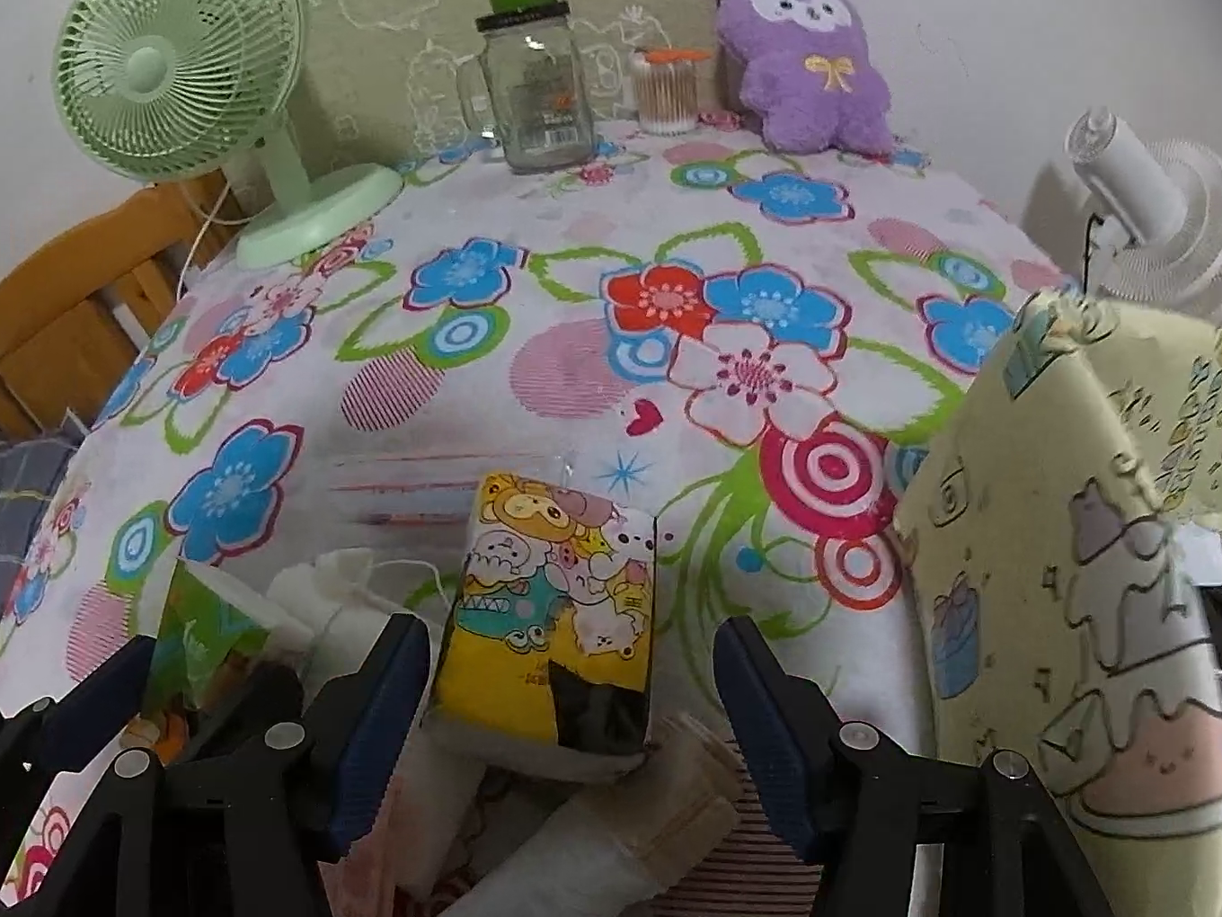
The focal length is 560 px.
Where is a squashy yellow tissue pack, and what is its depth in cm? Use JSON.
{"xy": [553, 634], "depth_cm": 11.9}
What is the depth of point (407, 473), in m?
0.204
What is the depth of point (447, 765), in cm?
12.3
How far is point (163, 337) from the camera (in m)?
0.363
